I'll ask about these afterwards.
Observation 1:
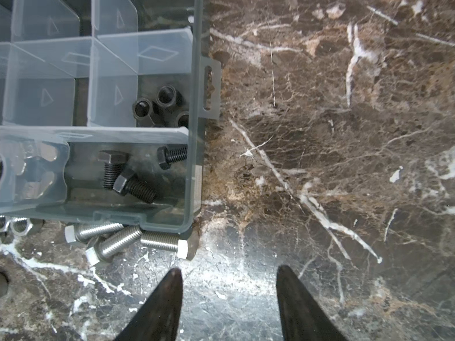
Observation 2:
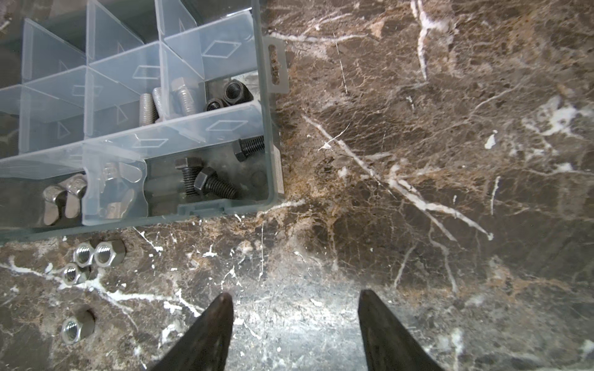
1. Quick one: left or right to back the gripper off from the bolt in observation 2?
right
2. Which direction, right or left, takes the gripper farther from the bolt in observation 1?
right
